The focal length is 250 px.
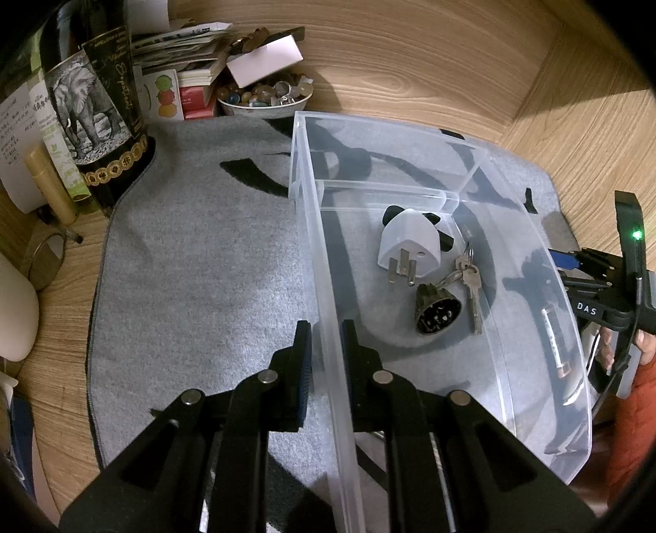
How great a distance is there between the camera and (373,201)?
20.3 cm

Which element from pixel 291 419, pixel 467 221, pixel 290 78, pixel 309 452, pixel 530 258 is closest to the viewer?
pixel 291 419

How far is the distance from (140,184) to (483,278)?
0.296 meters

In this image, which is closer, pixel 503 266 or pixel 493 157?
pixel 503 266

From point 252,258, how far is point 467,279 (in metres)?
0.165

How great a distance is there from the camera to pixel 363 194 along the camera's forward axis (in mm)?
198

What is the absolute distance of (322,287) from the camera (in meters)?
0.087

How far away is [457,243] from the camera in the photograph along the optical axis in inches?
8.07

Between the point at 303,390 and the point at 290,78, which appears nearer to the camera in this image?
the point at 303,390

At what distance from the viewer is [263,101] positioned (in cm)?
20.5

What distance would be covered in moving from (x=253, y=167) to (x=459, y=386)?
0.242 meters

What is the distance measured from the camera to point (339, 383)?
7.1 cm

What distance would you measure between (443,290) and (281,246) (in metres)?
0.113

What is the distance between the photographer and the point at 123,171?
0.136m

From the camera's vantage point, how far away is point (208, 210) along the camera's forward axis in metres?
0.176

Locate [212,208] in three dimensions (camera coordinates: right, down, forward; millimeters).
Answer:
(-89, -44, 178)

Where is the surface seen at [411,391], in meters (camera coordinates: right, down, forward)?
(0.026, 0.039, 0.068)
